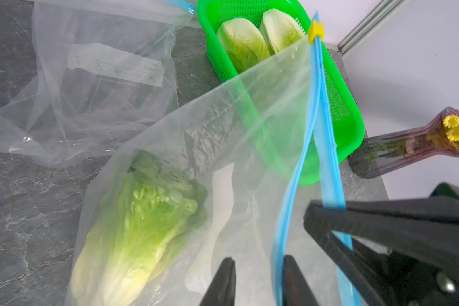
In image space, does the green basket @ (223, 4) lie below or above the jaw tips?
above
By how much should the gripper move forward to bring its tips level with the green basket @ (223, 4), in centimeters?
around 38.7 cm
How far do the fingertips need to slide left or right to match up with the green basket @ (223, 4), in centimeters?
left 5.7 cm
